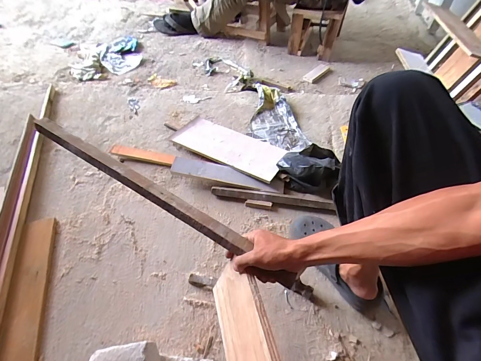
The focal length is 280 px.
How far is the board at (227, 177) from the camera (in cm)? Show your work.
Edges: (172, 163), (283, 189)
True size ≈ 36.0 cm
Size in the image = √((283 - 172)² + (189 - 163)²) = 114 px
Depth = focal length × true size / size in the image = 280 × 36.0 / 114 = 88.4 cm
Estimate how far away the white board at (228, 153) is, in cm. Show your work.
Edges: (178, 129), (278, 172)
True size ≈ 37.6 cm
Size in the image = √((278 - 178)² + (172 - 129)²) = 109 px
Depth = focal length × true size / size in the image = 280 × 37.6 / 109 = 96.6 cm
